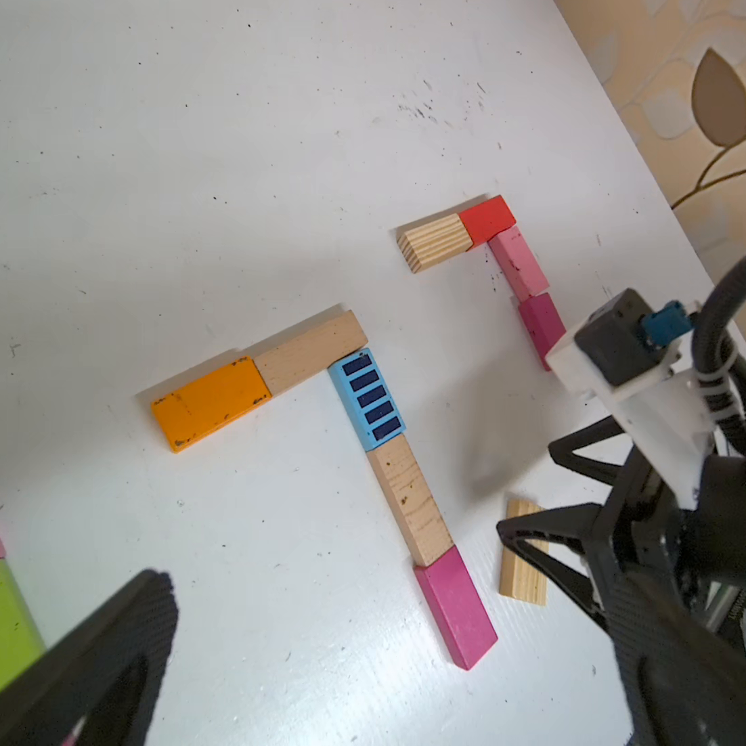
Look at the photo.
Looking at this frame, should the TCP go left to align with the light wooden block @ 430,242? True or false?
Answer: False.
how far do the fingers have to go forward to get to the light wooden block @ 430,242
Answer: That'd be 29.0 centimetres.
